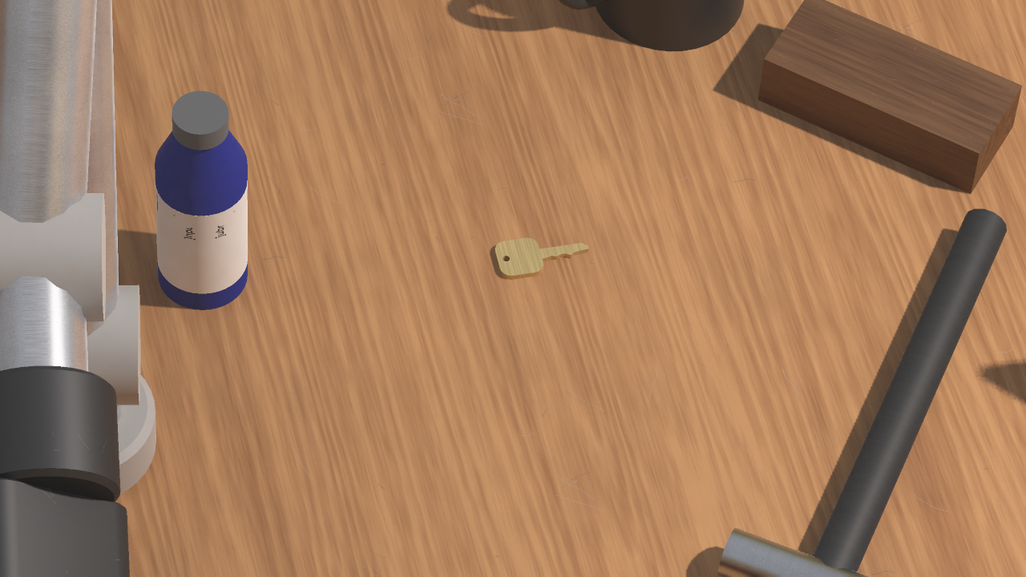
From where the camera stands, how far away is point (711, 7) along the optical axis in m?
2.467

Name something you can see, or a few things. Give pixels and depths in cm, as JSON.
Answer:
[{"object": "block", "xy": [889, 93], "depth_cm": 243.0}]

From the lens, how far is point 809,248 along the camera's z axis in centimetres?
240.6

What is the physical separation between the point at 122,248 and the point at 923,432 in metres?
0.456

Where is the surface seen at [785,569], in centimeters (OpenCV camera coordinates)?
(14.3, 14.7, 224.3)

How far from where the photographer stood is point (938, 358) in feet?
7.657

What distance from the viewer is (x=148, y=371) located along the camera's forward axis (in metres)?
2.332

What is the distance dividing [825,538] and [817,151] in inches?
11.14

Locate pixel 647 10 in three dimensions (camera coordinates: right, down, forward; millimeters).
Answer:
(77, -160, 2465)

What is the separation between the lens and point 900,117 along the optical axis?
242.0 cm

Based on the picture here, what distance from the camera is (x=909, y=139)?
2.427 meters

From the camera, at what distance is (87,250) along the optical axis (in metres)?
2.047

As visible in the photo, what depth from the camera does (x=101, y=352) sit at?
7.210ft

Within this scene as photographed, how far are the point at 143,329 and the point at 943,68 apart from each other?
0.482 metres

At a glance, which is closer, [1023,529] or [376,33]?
[1023,529]

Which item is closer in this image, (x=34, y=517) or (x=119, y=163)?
(x=34, y=517)

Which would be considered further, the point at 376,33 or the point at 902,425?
the point at 376,33

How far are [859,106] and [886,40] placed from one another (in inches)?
1.96
